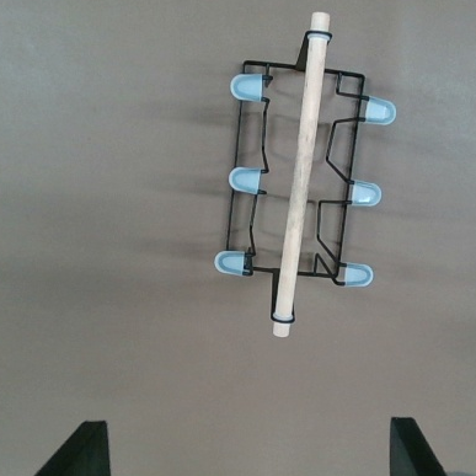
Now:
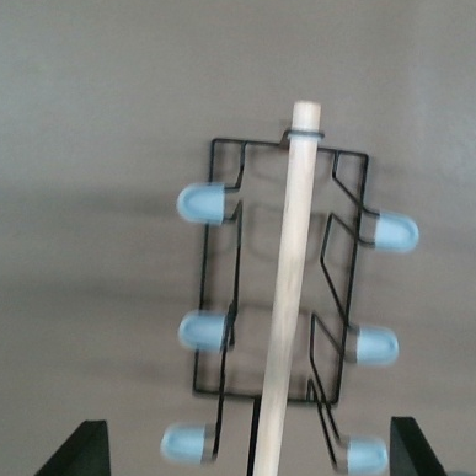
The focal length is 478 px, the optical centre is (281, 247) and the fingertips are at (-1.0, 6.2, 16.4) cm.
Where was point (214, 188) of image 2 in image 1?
[255, 77]
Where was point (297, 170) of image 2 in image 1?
[313, 57]
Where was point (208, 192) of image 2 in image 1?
[251, 79]
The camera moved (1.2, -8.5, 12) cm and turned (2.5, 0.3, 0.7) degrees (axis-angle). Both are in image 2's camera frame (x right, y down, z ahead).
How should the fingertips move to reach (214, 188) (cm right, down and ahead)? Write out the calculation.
In image 1: (255, 77)
Lens distortion: small
Corrected for the turn = (255, 77) rotated by (-2.5, -0.3, -0.7) degrees = (251, 100)
Disparity in y = 100 - 188 = -88 px
Pixels from centre = 100 - 247 = -147 px
Depth = (focal length * move down - pixels from centre * move ahead) / disparity = (478 * (-8.5) - (-147) * 12) / (-88) = (-4063 - (-1764)) / (-88) = -2299 / (-88) = 26.1 cm
Right of the camera = (x - centre x) * depth / focal length = (214 - 281) * 26.1 / 478 = -3.7 cm
Down from the camera = (y - centre y) * depth / focal length = (188 - 247) * 26.1 / 478 = -3.2 cm
Offset = (right, down, depth) - fingertips = (-3.7, -3.2, 26.1) - (-1.0, 6.2, 16.4) = (-2.7, -9.4, 9.7) cm
Between the fingers? no
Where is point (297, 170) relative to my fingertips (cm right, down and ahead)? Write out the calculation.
In image 1: (313, 57)
Lens distortion: small
Corrected for the turn = (313, 57) rotated by (-2.5, -0.3, -0.7) degrees = (308, 80)
Disparity in y = 80 - 170 = -90 px
Pixels from centre = 80 - 247 = -167 px
Depth = (focal length * move down - pixels from centre * move ahead) / disparity = (478 * (-8.5) - (-167) * 12) / (-90) = (-4063 - (-2004)) / (-90) = -2059 / (-90) = 22.9 cm
Right of the camera = (x - centre x) * depth / focal length = (297 - 281) * 22.9 / 478 = 0.8 cm
Down from the camera = (y - centre y) * depth / focal length = (170 - 247) * 22.9 / 478 = -3.7 cm
Offset = (right, down, depth) - fingertips = (0.8, -3.7, 22.9) - (-1.0, 6.2, 16.4) = (1.8, -9.9, 6.5) cm
Between the fingers? no
